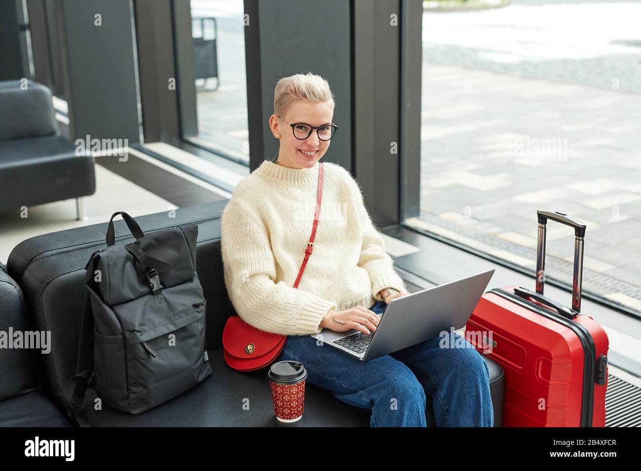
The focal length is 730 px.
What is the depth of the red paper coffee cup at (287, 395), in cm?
189.5
